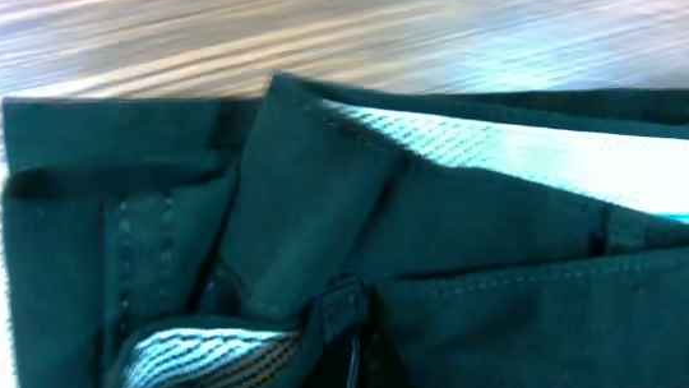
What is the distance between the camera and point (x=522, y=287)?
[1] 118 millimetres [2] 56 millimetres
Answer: 1
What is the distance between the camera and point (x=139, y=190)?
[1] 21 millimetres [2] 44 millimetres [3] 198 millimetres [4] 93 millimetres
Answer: 4
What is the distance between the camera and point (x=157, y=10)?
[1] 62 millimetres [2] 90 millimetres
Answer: 2
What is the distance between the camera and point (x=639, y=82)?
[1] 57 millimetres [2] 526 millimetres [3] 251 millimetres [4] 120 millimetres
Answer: 4
